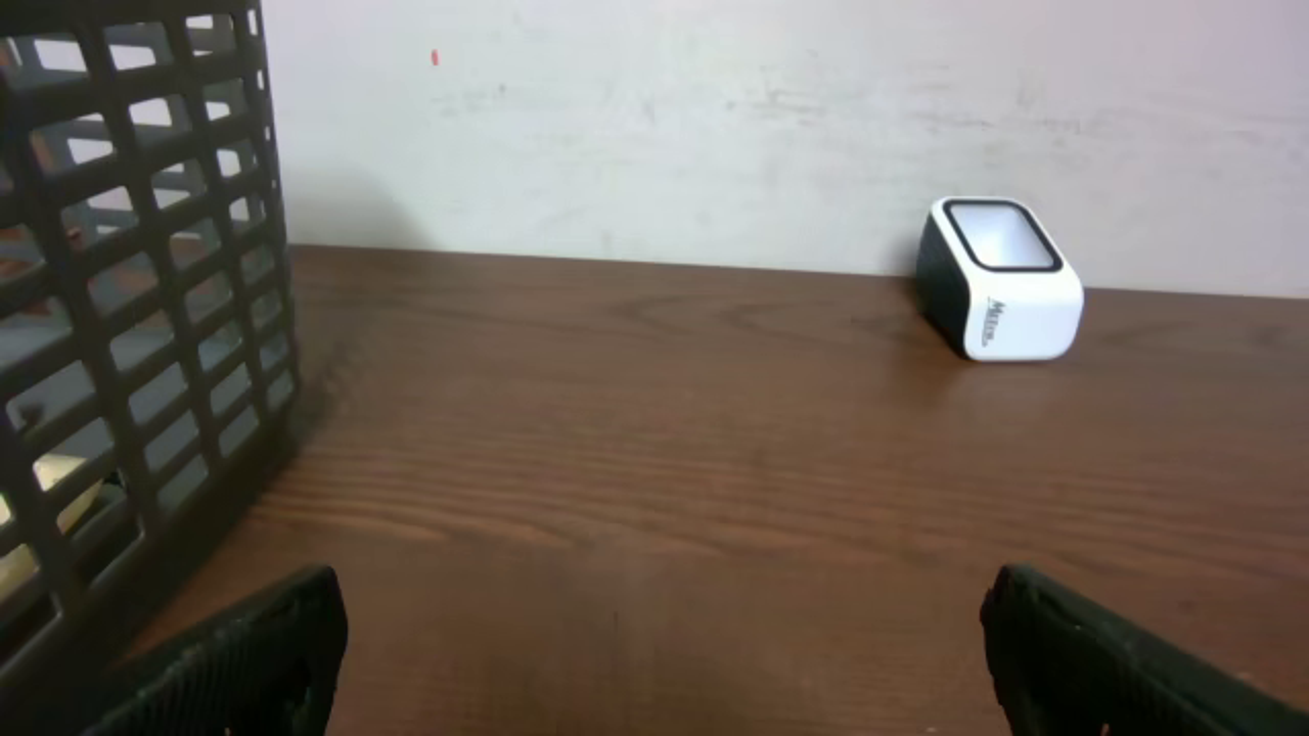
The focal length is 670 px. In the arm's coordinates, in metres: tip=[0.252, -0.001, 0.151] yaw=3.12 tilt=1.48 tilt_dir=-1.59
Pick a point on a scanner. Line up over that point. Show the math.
Scanner: at (1001, 305)
Spot straight below the gripper: below the image
Error right in the image ≈ 0.243 m
Error up in the image ≈ 0.354 m
Image right, in the arm's axes = (cos(yaw), sin(yaw)) = (cos(3.12), sin(3.12)) = (-1.000, 0.022)
Image up, in the arm's axes = (-sin(yaw), cos(yaw)) = (-0.022, -1.000)
Move = error right × image right + error up × image up = 0.243 × (-1.000, 0.022) + 0.354 × (-0.022, -1.000) = (-0.251, -0.349) m
Target = tip + move = (0.252, -0.001) + (-0.251, -0.349) = (0.001, -0.350) m
Length of the move = √((-0.251)² + (-0.349)²) = 0.430 m
Already lined up (within 0.02 m)? 0.430 ≥ 0.02, so no
